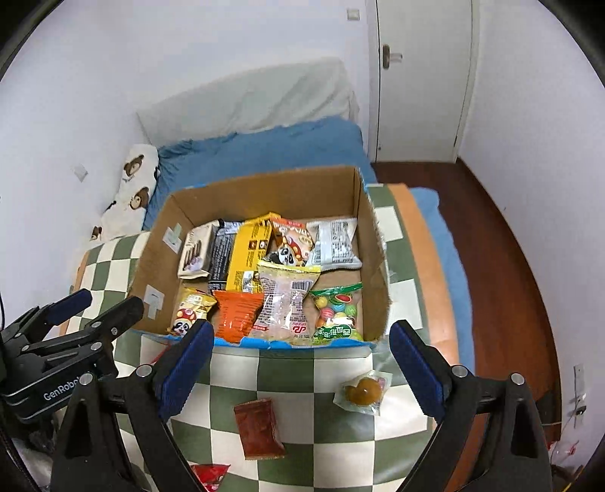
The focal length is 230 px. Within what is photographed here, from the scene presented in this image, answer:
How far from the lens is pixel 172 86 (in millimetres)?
1163

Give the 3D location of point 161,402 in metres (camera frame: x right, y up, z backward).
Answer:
(-0.048, -0.050, -0.057)

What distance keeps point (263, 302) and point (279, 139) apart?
4.129ft

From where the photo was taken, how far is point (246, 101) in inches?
50.96

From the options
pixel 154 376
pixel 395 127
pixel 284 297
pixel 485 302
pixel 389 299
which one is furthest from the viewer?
pixel 395 127

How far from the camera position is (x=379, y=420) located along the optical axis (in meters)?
0.247

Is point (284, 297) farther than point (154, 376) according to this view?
Yes

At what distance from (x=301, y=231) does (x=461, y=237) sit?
146.4 centimetres

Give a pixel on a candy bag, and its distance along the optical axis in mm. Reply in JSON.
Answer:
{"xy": [336, 313], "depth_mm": 318}

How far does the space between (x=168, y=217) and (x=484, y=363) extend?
1.493 meters

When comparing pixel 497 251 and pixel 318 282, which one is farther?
pixel 497 251

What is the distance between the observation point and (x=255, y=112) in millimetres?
1359

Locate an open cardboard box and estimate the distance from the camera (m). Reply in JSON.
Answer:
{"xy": [265, 191], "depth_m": 0.393}

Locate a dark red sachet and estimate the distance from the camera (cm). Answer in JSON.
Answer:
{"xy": [259, 427], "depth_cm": 26.1}

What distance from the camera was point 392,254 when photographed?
370 millimetres

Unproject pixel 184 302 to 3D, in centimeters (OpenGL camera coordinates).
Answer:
(-19.7, -8.0, -35.1)

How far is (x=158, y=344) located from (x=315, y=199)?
383mm

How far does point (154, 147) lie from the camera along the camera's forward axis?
4.536 feet

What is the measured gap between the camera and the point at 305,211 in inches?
16.99

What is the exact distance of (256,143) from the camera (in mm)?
1332
